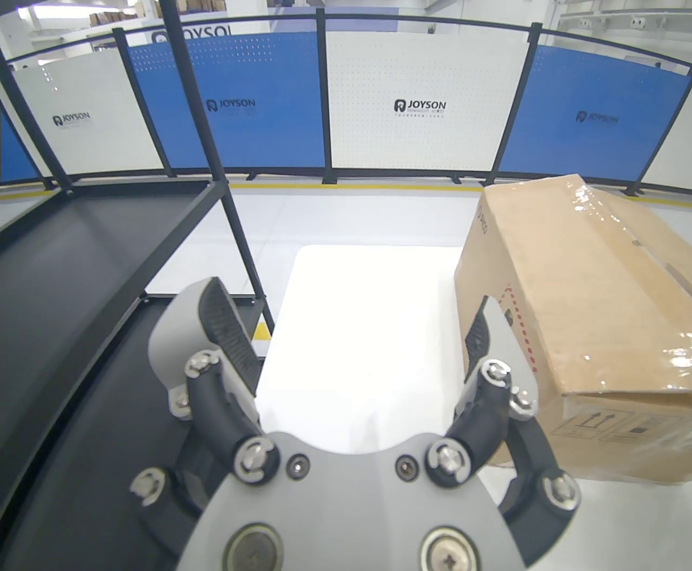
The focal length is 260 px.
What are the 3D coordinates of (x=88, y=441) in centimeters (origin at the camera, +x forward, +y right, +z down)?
(47.1, -53.0, 31.2)

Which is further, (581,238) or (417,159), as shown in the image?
(417,159)

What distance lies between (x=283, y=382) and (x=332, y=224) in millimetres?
1618

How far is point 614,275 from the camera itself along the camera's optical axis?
0.203m

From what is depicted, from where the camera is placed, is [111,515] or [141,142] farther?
[141,142]

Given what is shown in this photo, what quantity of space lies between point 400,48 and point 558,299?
2.276m

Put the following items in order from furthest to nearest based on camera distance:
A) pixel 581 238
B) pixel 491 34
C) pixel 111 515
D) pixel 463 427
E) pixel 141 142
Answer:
pixel 141 142
pixel 491 34
pixel 111 515
pixel 581 238
pixel 463 427

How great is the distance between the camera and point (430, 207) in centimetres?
204.7

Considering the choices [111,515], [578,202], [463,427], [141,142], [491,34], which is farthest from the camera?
[141,142]

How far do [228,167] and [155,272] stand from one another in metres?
2.430

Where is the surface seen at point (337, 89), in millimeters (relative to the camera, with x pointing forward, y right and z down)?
(1906, -121, -1488)

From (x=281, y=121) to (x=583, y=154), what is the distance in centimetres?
258.9

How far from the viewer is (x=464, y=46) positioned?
169.2 cm

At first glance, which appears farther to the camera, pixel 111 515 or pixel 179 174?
pixel 179 174

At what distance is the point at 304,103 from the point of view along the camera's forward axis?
1973 mm

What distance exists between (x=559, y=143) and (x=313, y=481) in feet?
9.631

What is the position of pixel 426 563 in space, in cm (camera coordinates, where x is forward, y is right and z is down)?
(4.4, 1.3, 5.1)

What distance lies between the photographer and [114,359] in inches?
23.99

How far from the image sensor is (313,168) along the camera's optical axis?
2.309 m

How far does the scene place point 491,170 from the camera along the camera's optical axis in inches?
89.25

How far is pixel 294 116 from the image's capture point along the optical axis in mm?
2033

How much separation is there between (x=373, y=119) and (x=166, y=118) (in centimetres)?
169.1

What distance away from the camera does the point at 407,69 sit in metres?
1.806
